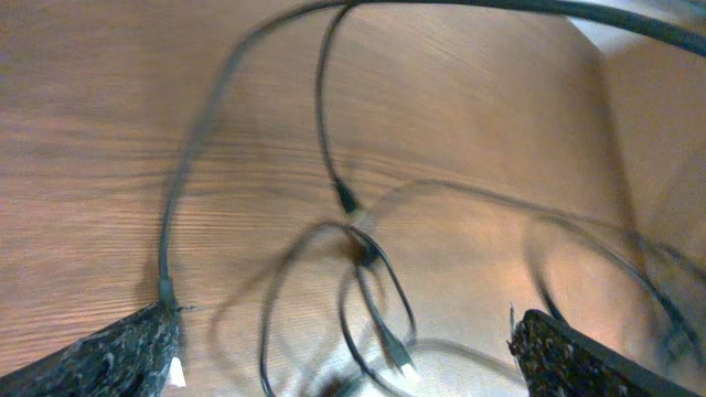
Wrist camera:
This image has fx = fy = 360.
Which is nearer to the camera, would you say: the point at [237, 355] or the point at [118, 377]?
point at [118, 377]

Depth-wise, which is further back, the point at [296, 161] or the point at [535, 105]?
point at [535, 105]

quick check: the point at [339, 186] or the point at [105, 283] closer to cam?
point at [105, 283]

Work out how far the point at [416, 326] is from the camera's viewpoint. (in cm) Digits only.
29.3

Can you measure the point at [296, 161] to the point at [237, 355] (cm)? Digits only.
12.6

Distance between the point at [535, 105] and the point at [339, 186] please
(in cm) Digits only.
41.7

